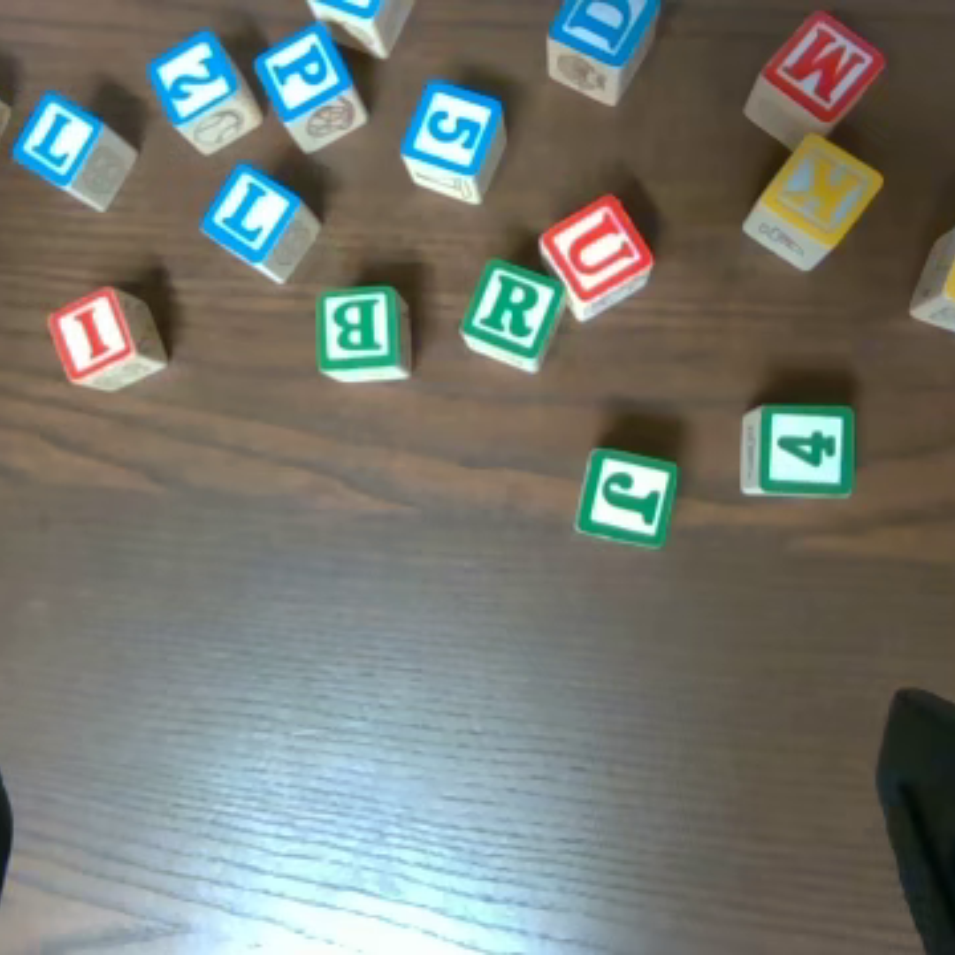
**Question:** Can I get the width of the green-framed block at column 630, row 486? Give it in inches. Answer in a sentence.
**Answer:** The green-framed block at column 630, row 486 is approximately 1.2 in in width.

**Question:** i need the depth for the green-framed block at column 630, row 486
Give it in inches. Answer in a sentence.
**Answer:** The distance between the lens and the green-framed block at column 630, row 486 is 11.7 in.

